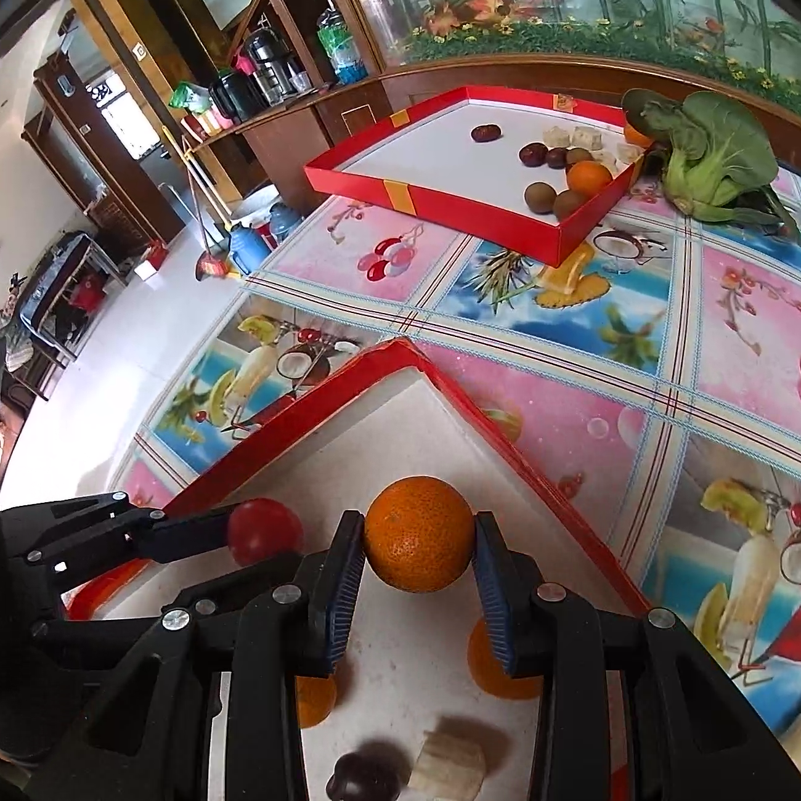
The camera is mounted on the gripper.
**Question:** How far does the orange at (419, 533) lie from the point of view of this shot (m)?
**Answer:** roughly 0.101 meters

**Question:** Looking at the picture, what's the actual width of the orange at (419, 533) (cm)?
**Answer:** roughly 3.2 centimeters

